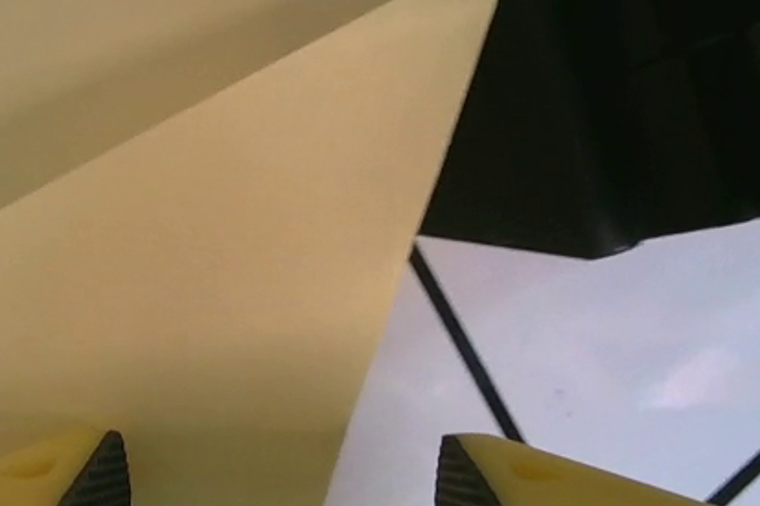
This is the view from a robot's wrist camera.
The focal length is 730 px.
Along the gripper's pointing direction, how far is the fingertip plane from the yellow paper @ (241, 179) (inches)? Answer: 0.7 in forward.
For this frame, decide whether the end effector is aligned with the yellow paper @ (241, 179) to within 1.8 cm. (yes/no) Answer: No.
